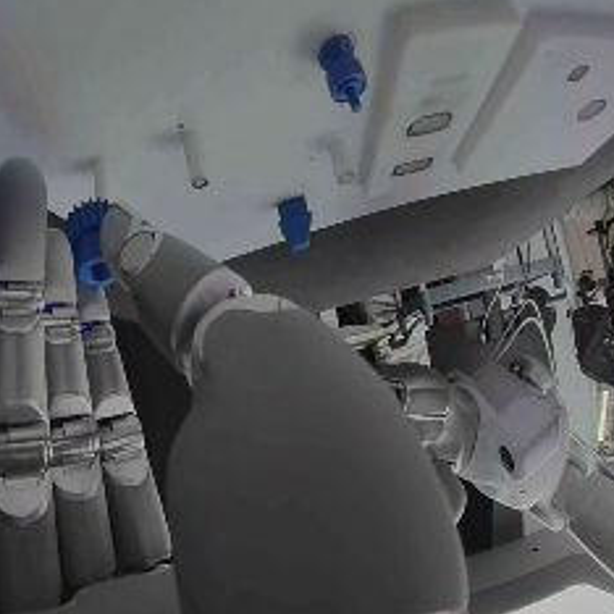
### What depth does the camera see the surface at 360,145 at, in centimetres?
Approx. 19.2 cm.

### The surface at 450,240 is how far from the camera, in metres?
Approx. 0.432 m.

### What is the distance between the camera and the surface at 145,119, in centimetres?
Approx. 12.0 cm.

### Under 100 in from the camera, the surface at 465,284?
Yep.

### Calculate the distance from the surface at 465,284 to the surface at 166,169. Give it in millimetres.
Approx. 1401 mm.

